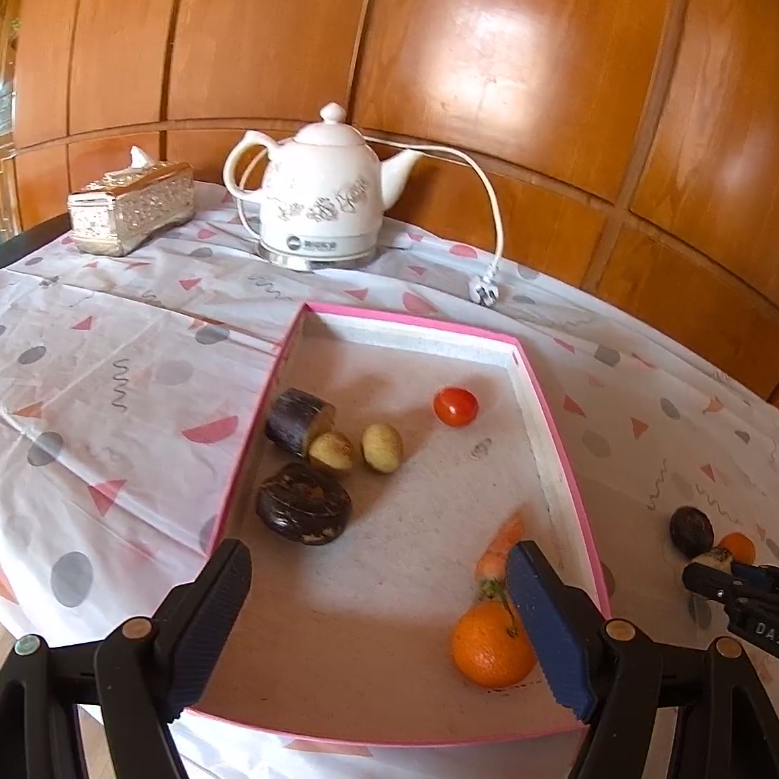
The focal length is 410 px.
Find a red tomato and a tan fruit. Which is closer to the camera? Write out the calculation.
Red tomato: pixel (456, 406), depth ≈ 27.3 cm
Tan fruit: pixel (382, 445), depth ≈ 23.5 cm
Compare the depths: 23.5 < 27.3
Closer to the camera: tan fruit
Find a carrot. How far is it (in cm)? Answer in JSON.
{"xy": [490, 573], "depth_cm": 19.1}
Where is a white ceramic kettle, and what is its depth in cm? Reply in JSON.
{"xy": [326, 191], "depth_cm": 38.4}
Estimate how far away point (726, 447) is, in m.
0.363
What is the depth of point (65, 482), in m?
0.201
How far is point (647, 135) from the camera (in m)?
0.327
